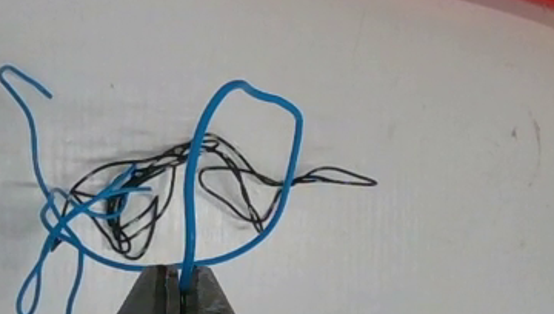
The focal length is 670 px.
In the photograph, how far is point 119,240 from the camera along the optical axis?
28.5 centimetres

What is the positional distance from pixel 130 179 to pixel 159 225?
25 millimetres

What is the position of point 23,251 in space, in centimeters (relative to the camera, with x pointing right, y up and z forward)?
(-10.8, -4.0, 26.8)

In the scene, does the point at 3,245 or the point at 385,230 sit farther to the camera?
the point at 385,230

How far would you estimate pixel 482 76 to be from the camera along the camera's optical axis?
373 millimetres

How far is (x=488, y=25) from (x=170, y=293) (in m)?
0.30

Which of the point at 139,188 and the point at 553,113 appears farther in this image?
the point at 553,113

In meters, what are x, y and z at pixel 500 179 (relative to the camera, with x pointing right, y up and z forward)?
(0.119, -0.013, 0.377)

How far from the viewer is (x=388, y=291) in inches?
13.58

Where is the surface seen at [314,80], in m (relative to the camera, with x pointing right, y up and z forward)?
(0.016, 0.036, 0.330)

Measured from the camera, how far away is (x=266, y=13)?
31.9cm

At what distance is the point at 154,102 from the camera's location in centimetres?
29.5

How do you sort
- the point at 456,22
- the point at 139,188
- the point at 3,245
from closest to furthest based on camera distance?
the point at 3,245, the point at 139,188, the point at 456,22

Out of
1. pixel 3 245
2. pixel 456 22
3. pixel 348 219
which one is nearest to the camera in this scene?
pixel 3 245

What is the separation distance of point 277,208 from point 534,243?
15.9 centimetres

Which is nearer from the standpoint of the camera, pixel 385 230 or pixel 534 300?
pixel 385 230

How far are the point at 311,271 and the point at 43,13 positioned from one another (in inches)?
6.79

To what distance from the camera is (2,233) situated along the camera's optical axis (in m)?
0.26

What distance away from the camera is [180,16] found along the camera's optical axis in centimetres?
30.1

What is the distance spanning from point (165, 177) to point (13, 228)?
0.07 meters

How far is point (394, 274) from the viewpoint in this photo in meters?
0.35

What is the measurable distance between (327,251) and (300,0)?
122mm

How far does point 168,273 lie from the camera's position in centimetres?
13.1
